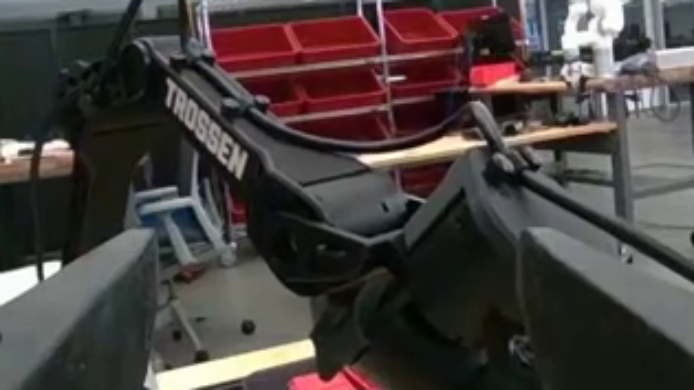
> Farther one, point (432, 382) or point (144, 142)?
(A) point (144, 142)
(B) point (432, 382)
(A)
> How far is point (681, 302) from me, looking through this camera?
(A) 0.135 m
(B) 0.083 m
(B)
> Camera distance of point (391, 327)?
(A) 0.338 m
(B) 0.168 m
(A)
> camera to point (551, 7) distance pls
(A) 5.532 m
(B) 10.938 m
(A)
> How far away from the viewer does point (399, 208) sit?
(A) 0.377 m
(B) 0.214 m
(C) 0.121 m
(A)
